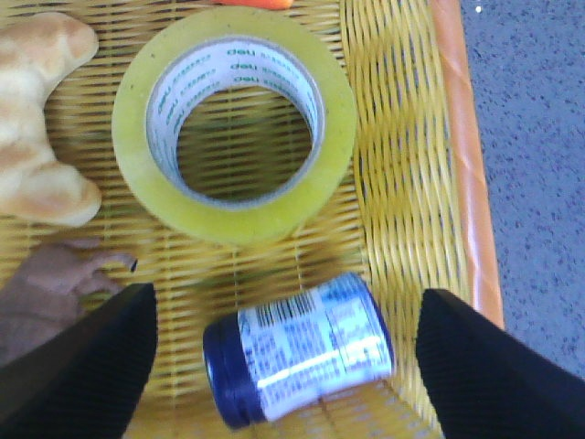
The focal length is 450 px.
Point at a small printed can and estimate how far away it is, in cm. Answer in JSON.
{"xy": [277, 356], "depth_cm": 19.2}
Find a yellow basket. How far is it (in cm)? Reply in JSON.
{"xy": [405, 223], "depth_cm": 22.1}
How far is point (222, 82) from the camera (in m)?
0.250
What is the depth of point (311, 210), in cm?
20.1
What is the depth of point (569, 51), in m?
0.277
